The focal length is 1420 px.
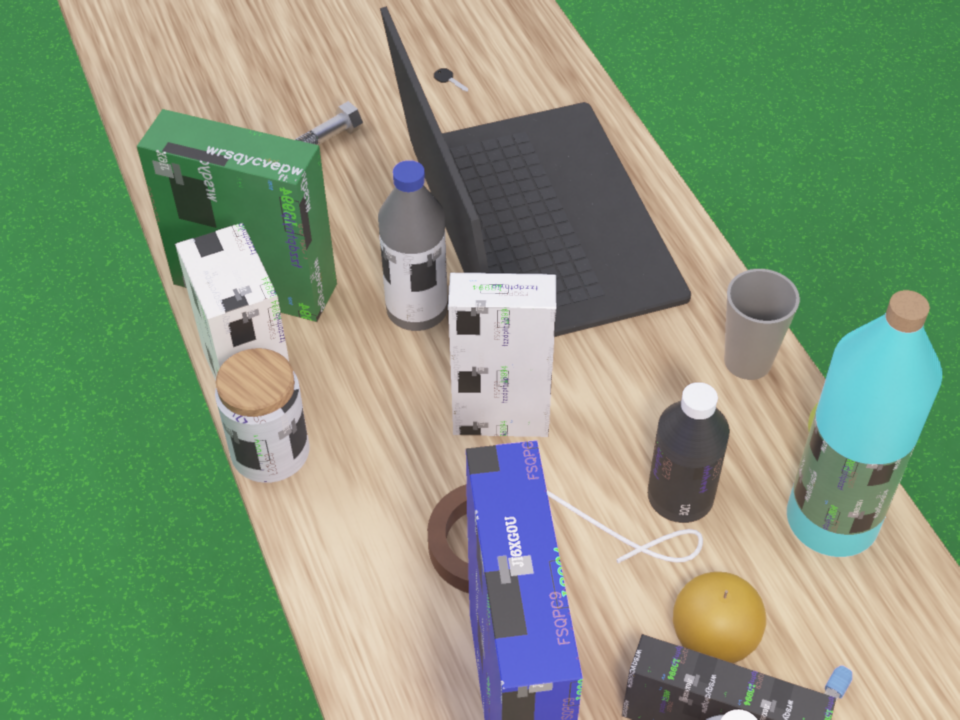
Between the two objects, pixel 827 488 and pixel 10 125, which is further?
pixel 10 125

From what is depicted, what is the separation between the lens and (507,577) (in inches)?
39.47

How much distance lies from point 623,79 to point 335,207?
5.217ft

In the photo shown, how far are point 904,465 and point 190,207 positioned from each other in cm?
72.4

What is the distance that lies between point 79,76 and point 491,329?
208.5 cm

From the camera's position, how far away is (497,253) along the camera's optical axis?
60.52 inches

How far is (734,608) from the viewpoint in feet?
3.953

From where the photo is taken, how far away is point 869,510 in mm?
1256

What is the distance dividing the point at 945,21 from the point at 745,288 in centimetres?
203.8

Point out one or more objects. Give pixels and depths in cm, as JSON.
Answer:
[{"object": "jar", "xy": [262, 415], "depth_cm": 128.6}]

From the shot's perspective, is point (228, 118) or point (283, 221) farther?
point (228, 118)

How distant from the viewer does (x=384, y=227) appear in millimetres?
1384

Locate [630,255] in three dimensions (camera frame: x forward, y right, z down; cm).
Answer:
(153.6, 16.3, -11.3)

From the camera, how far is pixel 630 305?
1492 mm

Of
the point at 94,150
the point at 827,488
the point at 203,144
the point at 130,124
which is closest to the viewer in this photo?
the point at 827,488

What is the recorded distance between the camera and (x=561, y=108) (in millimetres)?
1681

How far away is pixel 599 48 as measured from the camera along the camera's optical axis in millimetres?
3118

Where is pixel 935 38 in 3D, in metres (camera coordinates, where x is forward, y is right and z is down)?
(3.132, 1.007, -0.710)
